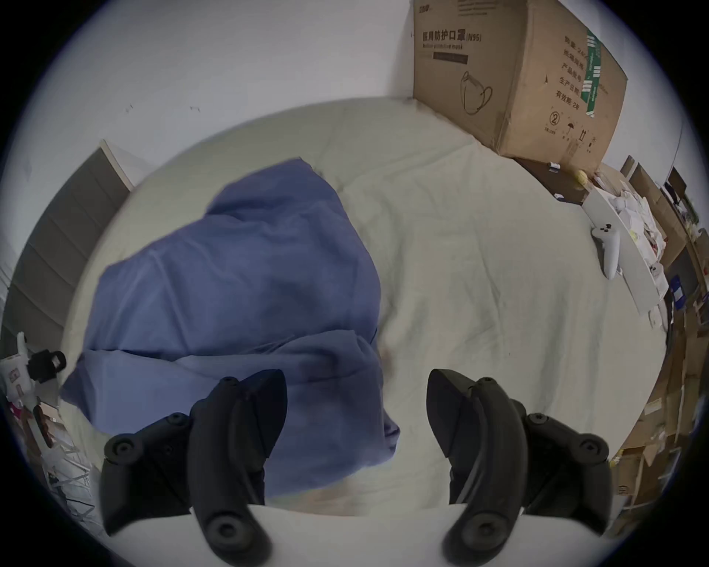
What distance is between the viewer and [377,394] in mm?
152

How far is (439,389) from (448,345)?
0.076 m

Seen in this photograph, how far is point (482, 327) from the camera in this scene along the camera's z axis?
0.168 metres

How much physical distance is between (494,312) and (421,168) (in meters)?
0.248

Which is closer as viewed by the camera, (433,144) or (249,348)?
(249,348)

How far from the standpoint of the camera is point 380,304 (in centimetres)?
18.8

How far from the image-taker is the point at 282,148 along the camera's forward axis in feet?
1.258

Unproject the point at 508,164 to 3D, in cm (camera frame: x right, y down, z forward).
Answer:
(32.8, -25.4, 31.9)

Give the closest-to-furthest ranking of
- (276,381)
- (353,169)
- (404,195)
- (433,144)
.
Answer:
(276,381) < (404,195) < (353,169) < (433,144)

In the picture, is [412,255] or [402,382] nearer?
[402,382]

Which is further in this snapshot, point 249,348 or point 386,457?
point 249,348

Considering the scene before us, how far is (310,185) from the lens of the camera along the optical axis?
0.251m

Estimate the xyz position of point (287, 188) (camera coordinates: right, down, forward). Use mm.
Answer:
(-87, -124, 247)

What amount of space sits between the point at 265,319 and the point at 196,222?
0.641 ft

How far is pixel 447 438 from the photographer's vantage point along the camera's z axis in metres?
0.076

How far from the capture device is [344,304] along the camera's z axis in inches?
7.64

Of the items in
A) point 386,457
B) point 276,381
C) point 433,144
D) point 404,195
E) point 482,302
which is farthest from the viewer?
point 433,144

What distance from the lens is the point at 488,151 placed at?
34.3cm

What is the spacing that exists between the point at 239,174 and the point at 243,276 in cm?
26.4

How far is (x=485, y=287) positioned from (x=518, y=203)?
192 millimetres

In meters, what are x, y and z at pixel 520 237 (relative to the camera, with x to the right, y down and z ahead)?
(0.220, -0.062, 0.217)

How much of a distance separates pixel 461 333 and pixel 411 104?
2.566 ft

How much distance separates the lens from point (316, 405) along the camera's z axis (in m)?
0.157
